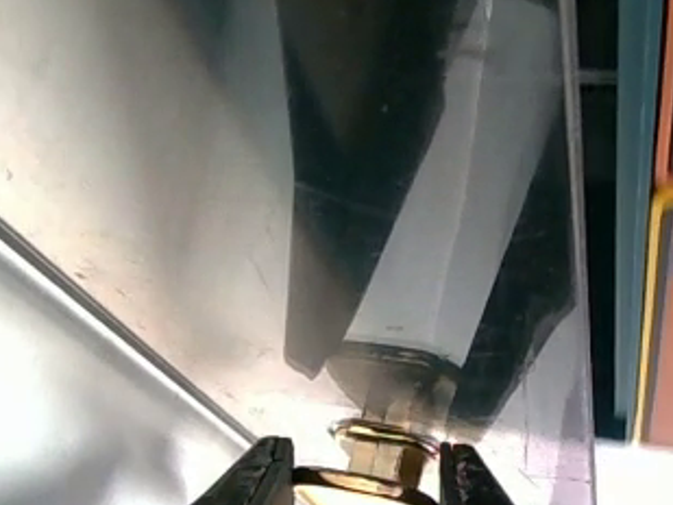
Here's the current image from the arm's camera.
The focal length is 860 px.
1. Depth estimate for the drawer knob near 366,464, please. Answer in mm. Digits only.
139
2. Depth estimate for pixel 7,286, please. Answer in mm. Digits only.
119
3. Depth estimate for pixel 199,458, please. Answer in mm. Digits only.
169
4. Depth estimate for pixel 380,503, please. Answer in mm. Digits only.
140
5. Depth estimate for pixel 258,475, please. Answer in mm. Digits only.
127
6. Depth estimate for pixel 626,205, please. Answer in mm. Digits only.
178
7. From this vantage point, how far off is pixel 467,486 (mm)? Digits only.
118
